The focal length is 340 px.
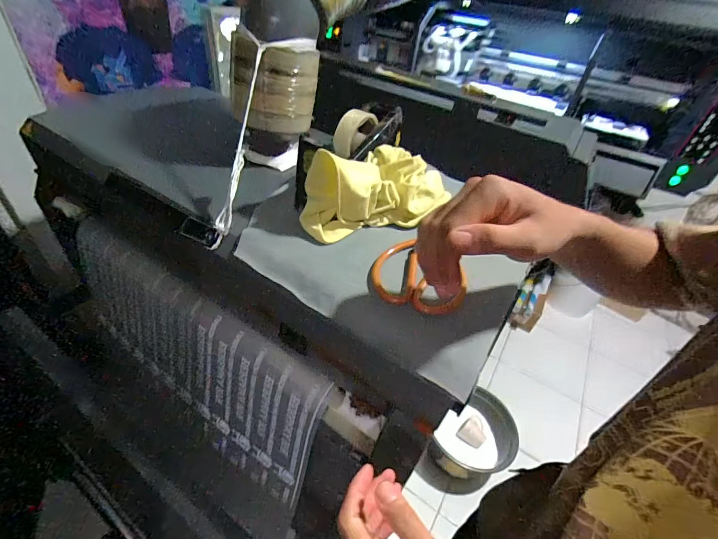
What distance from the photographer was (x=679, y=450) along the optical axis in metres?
0.230

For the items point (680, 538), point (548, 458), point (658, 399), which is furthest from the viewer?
point (548, 458)

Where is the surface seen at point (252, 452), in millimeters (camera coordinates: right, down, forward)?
(-180, 311, 574)

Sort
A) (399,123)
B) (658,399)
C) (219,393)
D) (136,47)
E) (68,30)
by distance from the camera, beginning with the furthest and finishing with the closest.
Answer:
(136,47) → (68,30) → (219,393) → (399,123) → (658,399)

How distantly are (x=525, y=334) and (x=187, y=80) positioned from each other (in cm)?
200.8

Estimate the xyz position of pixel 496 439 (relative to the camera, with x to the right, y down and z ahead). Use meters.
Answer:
(0.497, 0.617, 1.231)

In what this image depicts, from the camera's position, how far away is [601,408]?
156.2cm

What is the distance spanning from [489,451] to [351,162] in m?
1.220

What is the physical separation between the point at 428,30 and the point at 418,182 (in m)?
1.779

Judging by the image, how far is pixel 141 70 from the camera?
1158 millimetres

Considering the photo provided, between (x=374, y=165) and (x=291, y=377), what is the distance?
30.8 centimetres

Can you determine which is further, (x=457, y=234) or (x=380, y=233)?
(x=380, y=233)

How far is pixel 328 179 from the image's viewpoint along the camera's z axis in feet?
1.341

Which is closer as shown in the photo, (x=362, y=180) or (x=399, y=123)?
(x=362, y=180)

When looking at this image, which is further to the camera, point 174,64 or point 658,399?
point 174,64

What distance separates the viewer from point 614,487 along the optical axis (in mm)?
268

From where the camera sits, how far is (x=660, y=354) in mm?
1649

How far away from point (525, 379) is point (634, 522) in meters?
1.702

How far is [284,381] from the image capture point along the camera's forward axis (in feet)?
1.524

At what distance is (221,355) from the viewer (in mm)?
526

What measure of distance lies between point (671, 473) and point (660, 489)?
0.049 feet

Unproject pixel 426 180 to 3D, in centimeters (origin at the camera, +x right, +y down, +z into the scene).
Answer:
(9.4, -12.3, 46.7)

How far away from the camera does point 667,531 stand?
8.84 inches
